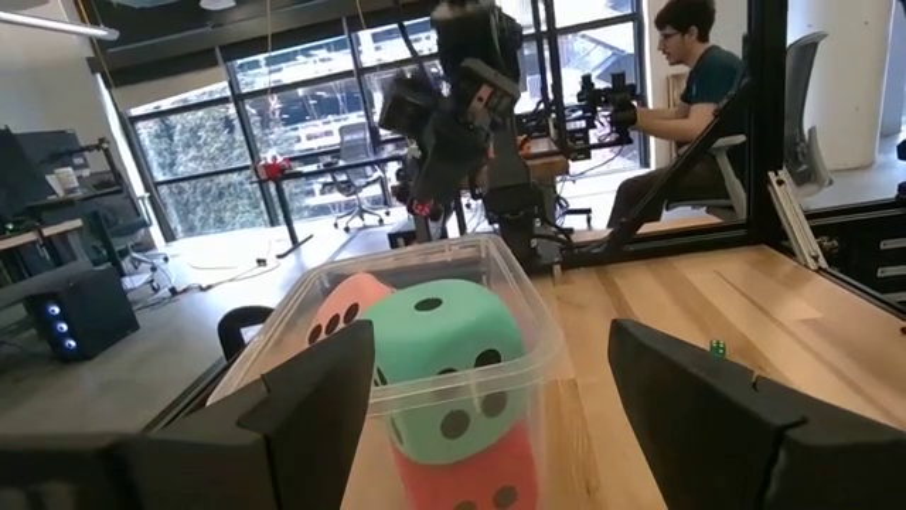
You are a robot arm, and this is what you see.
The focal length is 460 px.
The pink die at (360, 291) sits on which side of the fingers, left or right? left
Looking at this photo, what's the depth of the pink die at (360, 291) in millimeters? 327 mm
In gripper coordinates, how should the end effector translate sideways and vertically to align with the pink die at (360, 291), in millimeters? 79 mm left / 77 mm down
